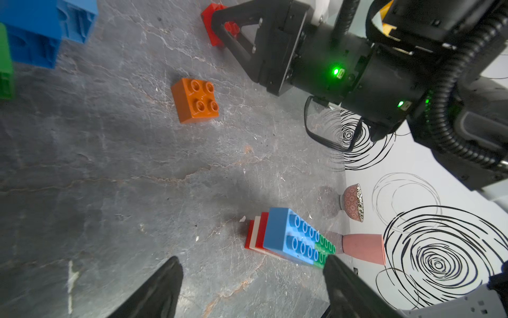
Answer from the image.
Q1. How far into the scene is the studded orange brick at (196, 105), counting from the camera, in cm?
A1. Depth: 15.0 cm.

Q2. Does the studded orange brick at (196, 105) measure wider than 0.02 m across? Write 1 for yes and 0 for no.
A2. 1

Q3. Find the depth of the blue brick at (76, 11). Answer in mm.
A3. Estimated at 100 mm.

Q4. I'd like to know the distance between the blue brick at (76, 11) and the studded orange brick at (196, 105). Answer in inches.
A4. I get 3.2 in.

